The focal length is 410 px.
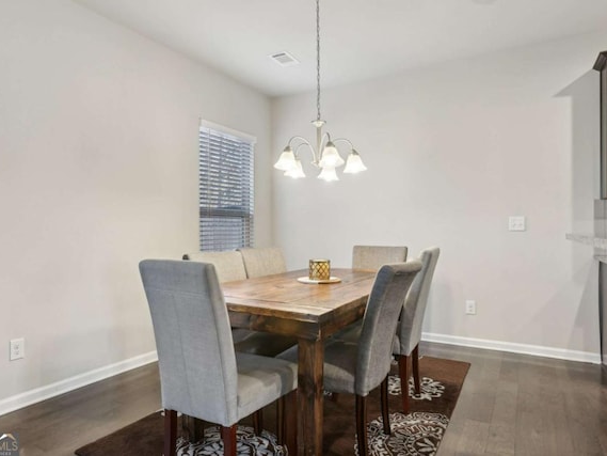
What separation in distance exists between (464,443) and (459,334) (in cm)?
189

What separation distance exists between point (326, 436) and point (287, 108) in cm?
366

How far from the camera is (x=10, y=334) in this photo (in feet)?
7.93

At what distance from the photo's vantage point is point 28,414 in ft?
7.70

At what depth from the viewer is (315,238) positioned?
15.1ft

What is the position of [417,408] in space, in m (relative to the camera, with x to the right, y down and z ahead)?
(0.67, 1.07, 2.44)

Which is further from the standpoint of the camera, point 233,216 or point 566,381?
point 233,216

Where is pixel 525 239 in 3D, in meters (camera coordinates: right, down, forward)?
(1.91, 0.10, 3.58)

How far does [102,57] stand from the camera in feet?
9.69

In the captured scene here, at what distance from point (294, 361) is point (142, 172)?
210cm

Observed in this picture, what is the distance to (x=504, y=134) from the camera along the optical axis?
3660 mm

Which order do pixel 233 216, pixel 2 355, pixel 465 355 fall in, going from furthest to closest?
pixel 233 216
pixel 465 355
pixel 2 355

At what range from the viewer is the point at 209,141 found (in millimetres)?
3972

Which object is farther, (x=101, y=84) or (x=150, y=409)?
(x=101, y=84)

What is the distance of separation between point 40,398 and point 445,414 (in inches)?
97.8

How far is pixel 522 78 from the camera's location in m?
3.59

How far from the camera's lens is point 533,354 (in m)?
3.54

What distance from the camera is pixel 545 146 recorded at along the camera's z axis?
11.5ft

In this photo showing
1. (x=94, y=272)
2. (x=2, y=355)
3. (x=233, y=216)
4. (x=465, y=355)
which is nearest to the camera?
(x=2, y=355)

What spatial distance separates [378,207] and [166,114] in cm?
221

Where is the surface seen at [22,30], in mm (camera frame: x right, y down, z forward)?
(-1738, -1222, 2488)

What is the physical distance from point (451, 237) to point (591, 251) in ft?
3.52

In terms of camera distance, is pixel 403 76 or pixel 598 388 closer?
pixel 598 388
